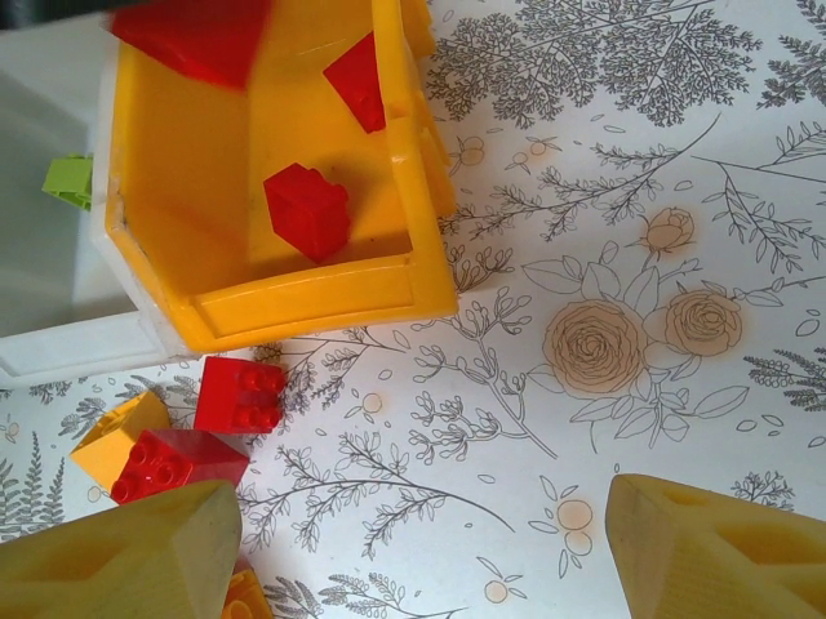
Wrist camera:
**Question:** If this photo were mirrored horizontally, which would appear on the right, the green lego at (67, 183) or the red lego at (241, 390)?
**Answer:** the green lego

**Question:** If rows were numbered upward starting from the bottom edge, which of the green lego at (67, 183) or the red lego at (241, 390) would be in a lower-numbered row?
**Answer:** the red lego

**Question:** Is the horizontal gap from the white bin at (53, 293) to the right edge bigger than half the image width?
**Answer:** yes

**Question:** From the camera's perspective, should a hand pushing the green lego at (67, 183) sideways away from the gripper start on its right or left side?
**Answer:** right

